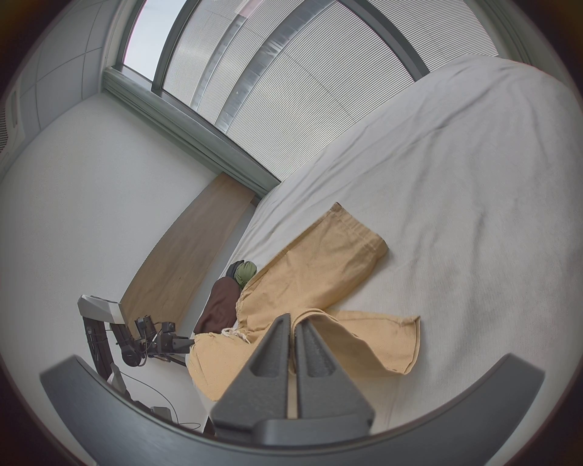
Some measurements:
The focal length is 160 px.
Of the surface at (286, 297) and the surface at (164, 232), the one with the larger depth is the surface at (164, 232).
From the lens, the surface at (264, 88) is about 869mm away.
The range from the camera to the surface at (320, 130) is 1014mm.
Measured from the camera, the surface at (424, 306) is 145mm away.
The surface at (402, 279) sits 188mm from the camera.
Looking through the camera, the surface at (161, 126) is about 1021mm away.
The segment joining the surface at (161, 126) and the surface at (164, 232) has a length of 1030mm.
